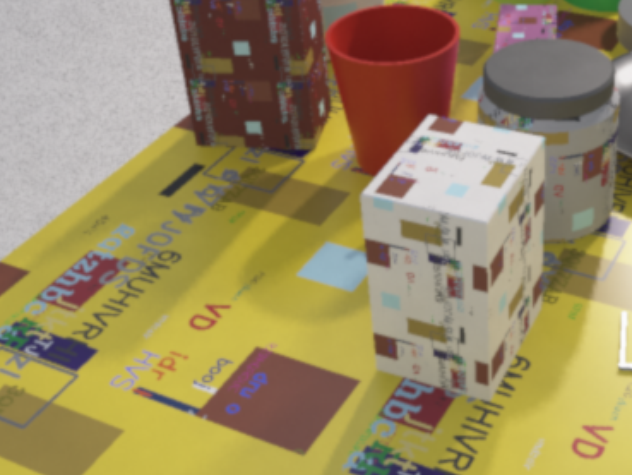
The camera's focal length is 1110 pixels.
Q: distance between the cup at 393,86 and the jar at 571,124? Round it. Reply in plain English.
Somewhere around 13 centimetres.
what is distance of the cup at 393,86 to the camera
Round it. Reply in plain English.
It's about 71 centimetres away.
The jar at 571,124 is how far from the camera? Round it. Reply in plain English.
I'd say 63 centimetres.
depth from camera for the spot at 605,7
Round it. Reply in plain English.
94 centimetres or so.
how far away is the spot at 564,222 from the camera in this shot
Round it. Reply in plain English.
Depth: 67 centimetres.
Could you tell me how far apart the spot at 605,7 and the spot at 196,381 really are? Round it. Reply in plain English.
Estimated: 53 centimetres.
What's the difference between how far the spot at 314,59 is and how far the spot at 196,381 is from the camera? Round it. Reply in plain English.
The spot at 314,59 is 16 centimetres farther back.
